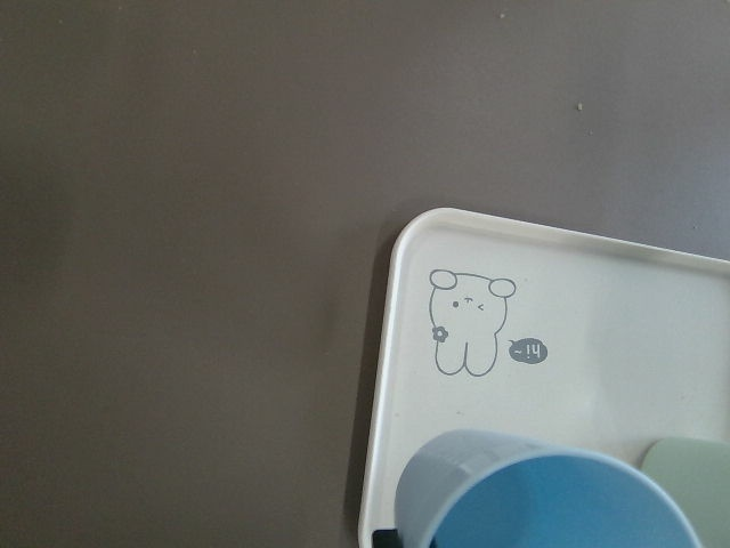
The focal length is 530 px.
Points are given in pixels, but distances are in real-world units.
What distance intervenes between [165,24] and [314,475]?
257 millimetres

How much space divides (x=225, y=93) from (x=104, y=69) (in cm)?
6.0

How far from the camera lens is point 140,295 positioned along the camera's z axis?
0.896ft

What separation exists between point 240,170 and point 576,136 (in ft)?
0.74

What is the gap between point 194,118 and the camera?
0.931ft

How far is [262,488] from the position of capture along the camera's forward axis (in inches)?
11.36

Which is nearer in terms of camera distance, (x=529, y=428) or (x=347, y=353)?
(x=347, y=353)

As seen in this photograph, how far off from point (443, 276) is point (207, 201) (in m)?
0.14

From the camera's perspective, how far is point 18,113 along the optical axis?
25.9 centimetres

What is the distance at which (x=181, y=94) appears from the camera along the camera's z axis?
282 millimetres

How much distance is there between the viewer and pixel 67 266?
0.864 ft

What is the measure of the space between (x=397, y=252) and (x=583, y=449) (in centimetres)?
18.4

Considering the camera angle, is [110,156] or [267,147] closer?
[110,156]

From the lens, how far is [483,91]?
338 millimetres

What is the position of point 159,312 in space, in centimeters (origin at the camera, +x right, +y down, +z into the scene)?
(-10.7, 1.8, 27.6)

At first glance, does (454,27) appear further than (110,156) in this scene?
Yes

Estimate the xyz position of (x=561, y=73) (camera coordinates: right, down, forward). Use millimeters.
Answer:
(132, -137, 357)

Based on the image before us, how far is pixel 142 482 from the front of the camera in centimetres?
27.0

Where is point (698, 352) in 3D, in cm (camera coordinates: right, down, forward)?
(24.2, 5.4, 38.4)

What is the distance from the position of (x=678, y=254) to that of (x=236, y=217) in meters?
0.30

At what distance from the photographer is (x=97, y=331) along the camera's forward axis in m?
0.27
